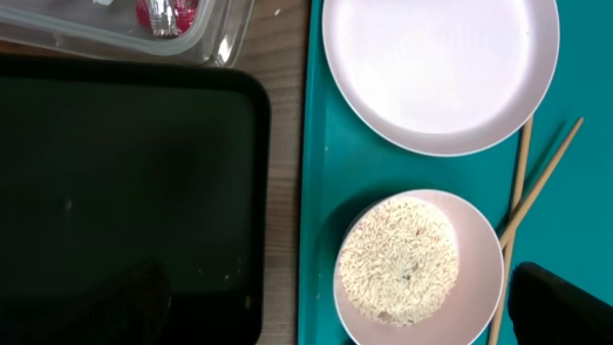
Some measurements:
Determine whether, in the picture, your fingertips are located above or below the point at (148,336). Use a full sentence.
The fingertips appear above the point at (148,336) in the picture.
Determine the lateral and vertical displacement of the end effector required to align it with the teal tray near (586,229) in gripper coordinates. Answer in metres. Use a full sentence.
It's 0.215 m to the right and 0.142 m down in the gripper's frame.
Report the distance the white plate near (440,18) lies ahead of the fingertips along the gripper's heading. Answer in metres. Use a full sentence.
Counting only the direction the gripper points, the white plate near (440,18) is ahead of the jaw tips by 0.236 m.
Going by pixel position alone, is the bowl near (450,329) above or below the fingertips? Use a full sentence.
The bowl near (450,329) appears below the fingertips in the shot.
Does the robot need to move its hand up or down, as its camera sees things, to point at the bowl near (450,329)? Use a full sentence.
Judging by the wrist camera, the tool tip reaches alignment with the bowl near (450,329) by moving down.
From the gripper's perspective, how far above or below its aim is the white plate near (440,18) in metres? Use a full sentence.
Aligning the fingers with the white plate near (440,18), as seen in the wrist camera, takes a vertical move of 0.028 m up.
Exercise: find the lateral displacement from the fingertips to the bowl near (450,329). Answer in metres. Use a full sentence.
In the left-right direction, the bowl near (450,329) is displaced from the claw by 0.079 m to the right.
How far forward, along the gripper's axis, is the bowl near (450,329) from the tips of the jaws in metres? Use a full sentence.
Only counting the approach direction, the bowl near (450,329) is forward of the fingertip plane by 0.114 m.
